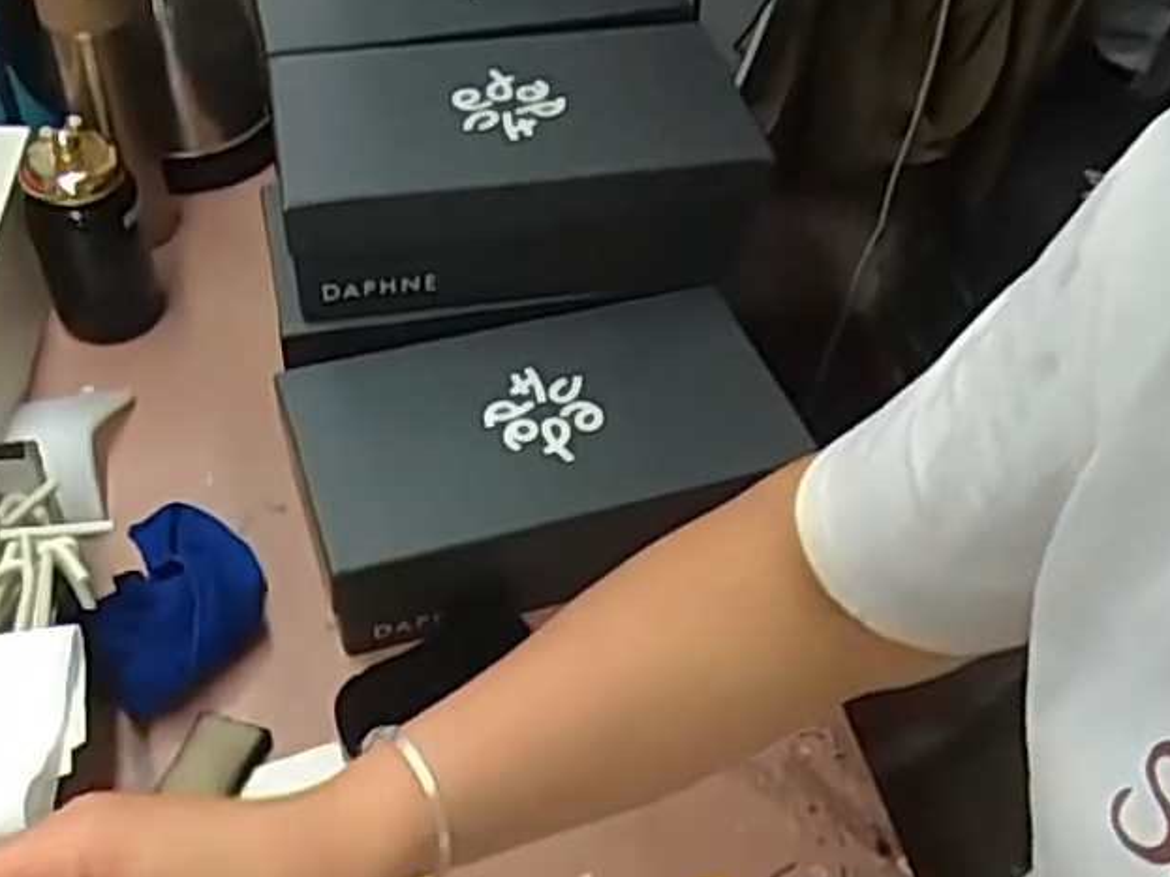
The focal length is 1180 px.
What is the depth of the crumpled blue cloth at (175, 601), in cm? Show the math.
Opposite edges: (95, 675), (250, 547)
True size ≈ 12.1 cm
Size in the image = √((250 − 95)² + (675 − 547)²) = 201 px
Distance from the camera = focal length × true size / size in the image = 1180 × 12.1 / 201 = 71.0 cm
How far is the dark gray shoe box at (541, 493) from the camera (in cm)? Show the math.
Opposite edges: (305, 517), (784, 394)
True size ≈ 31.2 cm
Size in the image = √((784 − 305)² + (517 − 394)²) = 495 px
Distance from the camera = focal length × true size / size in the image = 1180 × 31.2 / 495 = 74.4 cm
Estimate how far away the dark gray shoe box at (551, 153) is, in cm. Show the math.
Opposite edges: (278, 188), (770, 153)
True size ≈ 32.7 cm
Size in the image = √((770 − 278)² + (188 − 153)²) = 493 px
Distance from the camera = focal length × true size / size in the image = 1180 × 32.7 / 493 = 78.3 cm
